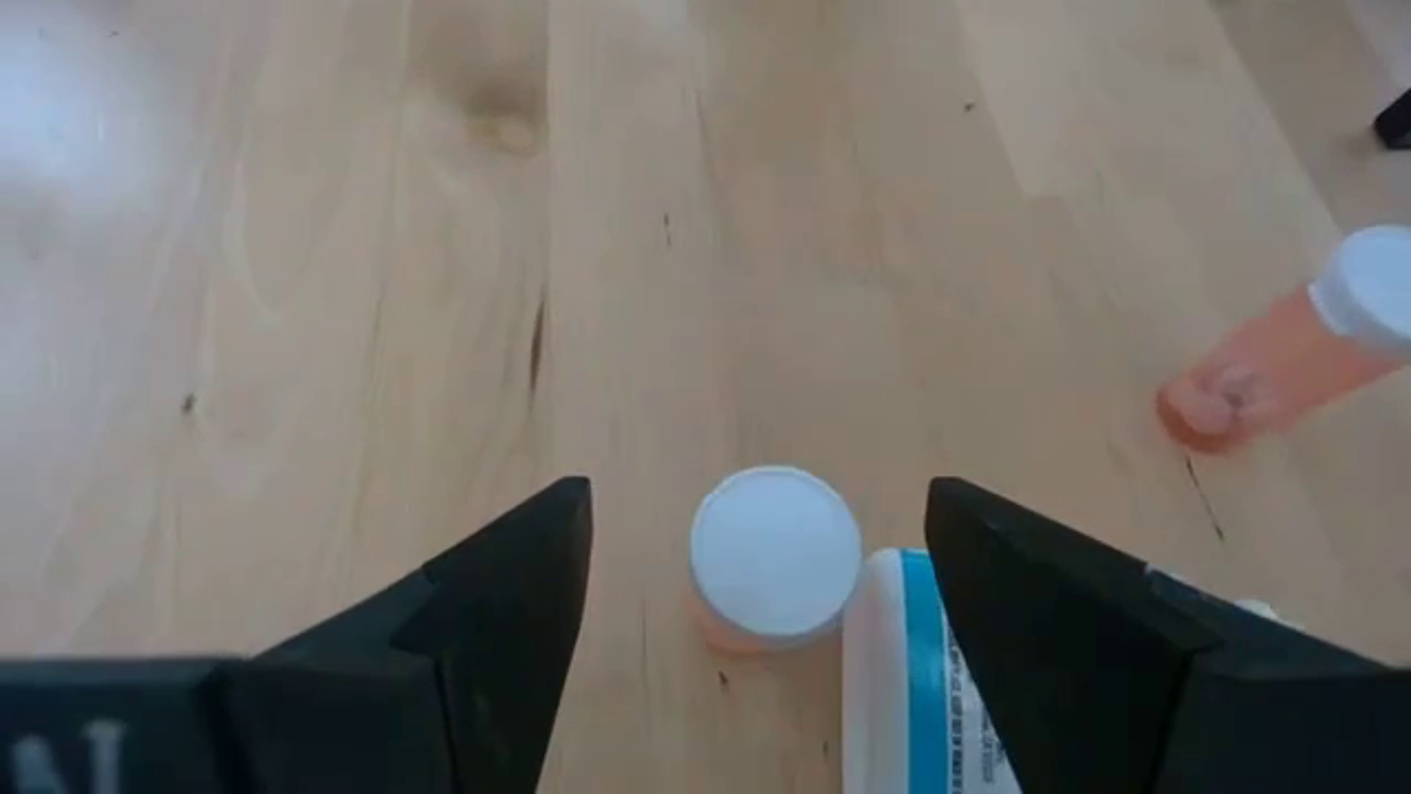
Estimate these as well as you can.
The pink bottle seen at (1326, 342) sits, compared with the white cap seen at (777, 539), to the right in the photo.
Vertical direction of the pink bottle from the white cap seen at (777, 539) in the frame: up
